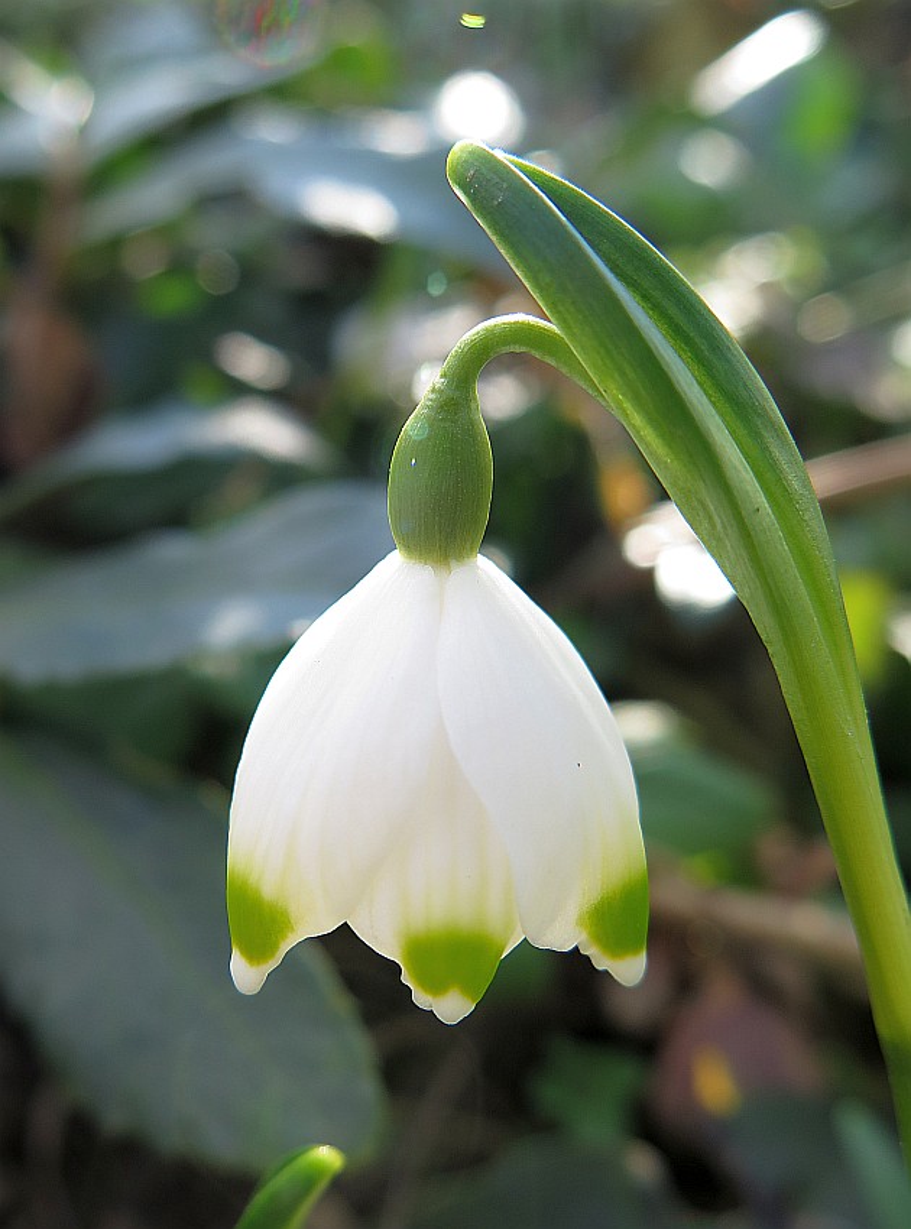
**Question:** Could you tell me whether the white petal at pixel 336,758 would fit into a gap 20 millimeters wide? Return a boolean.
**Answer:** True

**Question:** Could you tell me whether the flower's pendulous shape at pixel 435,758 would fit into a gap 46 millimeters wide? Return a boolean.
**Answer:** True

**Question:** How long do you think the flower's pendulous shape at pixel 435,758 is? No need to be exact. Tell me briefly.
**Answer:** It comes to about 35 millimeters.

**Question:** What is the real-world size of the white petal at pixel 336,758 at its longest? No need to be exact. Tell me briefly.
**Answer:** around 23 millimeters

**Question:** Along the viewing direction, how far away is the white petal at pixel 336,758? No need to be exact. Tell me briefly.
**Answer:** About 104 millimeters from the camera.

